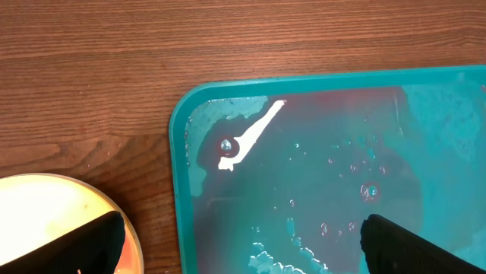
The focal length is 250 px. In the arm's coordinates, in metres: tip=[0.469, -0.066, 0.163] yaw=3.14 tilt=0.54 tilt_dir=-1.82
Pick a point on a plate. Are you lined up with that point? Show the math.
Plate: pixel (45, 217)
Where the gripper would land: (219, 180)
Offset right in the picture ≈ -0.160 m
Offset up in the picture ≈ -0.032 m
Picture right, in the arm's axes = (cos(yaw), sin(yaw)) = (cos(3.14), sin(3.14)) = (-1.000, 0.002)
Picture up, in the arm's axes = (-sin(yaw), cos(yaw)) = (-0.002, -1.000)
Move = offset right · picture right + offset up · picture up = -0.160 · (-1.000, 0.002) + (-0.032) · (-0.002, -1.000) = (0.160, 0.032) m
New position = tip + move = (0.469, -0.066) + (0.160, 0.032) = (0.629, -0.034) m
Length of the move = √(0.160² + 0.032²) = 0.163 m
Lined up (within 0.02 m)? 0.163 ≥ 0.02, so no
